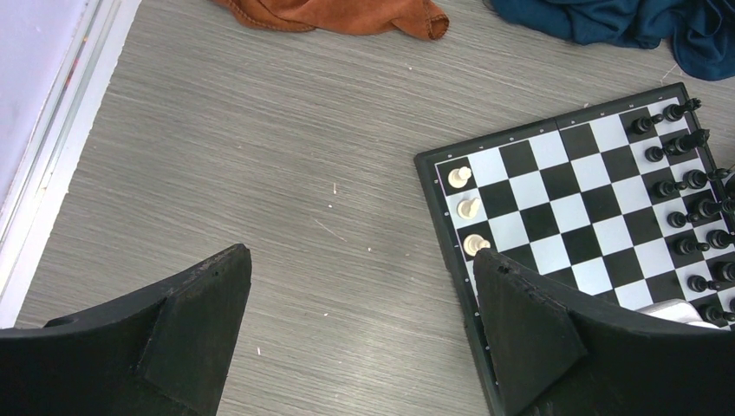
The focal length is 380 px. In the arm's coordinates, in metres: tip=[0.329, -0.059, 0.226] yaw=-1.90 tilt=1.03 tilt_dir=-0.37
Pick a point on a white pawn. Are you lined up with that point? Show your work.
White pawn: pixel (460, 175)
Going straight down, the gripper lands at: (349, 263)
Offset right in the picture ≈ 0.097 m
Offset up in the picture ≈ 0.076 m
Picture right, in the arm's axes = (cos(yaw), sin(yaw)) = (cos(-1.90), sin(-1.90)) = (-0.323, -0.946)
Picture up, in the arm's axes = (-sin(yaw), cos(yaw)) = (0.946, -0.323)
Move = offset right · picture right + offset up · picture up = 0.097 · (-0.323, -0.946) + 0.076 · (0.946, -0.323) = (0.041, -0.116) m
Target = tip + move = (0.329, -0.059) + (0.041, -0.116) = (0.370, -0.175) m
Distance to move = √(0.041² + (-0.116)²) = 0.123 m
Lined up (within 0.02 m)? 0.123 ≥ 0.02, so no
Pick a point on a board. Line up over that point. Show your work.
Board: pixel (573, 214)
Going straight down, the gripper lands at: (349, 263)
Offset right in the picture ≈ 0.212 m
Offset up in the picture ≈ 0.046 m
Picture right, in the arm's axes = (cos(yaw), sin(yaw)) = (cos(-1.90), sin(-1.90)) = (-0.323, -0.946)
Picture up, in the arm's axes = (-sin(yaw), cos(yaw)) = (0.946, -0.323)
Move = offset right · picture right + offset up · picture up = 0.212 · (-0.323, -0.946) + 0.046 · (0.946, -0.323) = (-0.025, -0.215) m
Target = tip + move = (0.329, -0.059) + (-0.025, -0.215) = (0.304, -0.274) m
Distance to move = √((-0.025)² + (-0.215)²) = 0.216 m
Lined up before the move (within 0.02 m)? 0.216 ≥ 0.02, so no
